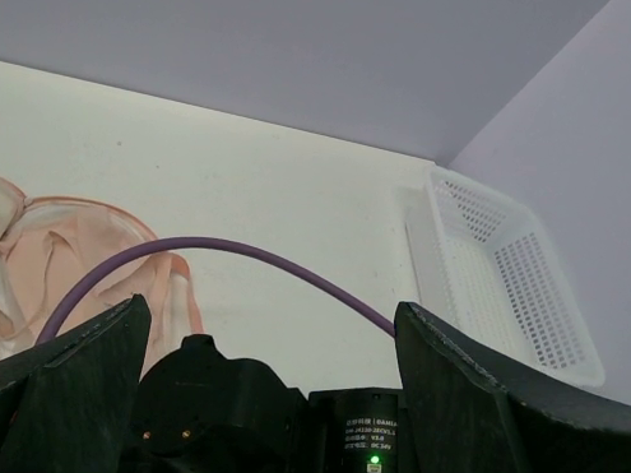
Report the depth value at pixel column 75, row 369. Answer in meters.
0.098 m
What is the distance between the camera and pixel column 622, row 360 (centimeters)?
77.8 cm
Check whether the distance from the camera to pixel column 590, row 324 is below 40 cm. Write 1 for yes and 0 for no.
0
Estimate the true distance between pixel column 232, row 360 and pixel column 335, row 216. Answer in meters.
0.568 m
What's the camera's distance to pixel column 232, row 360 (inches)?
9.3 in
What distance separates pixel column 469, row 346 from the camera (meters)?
0.106 m
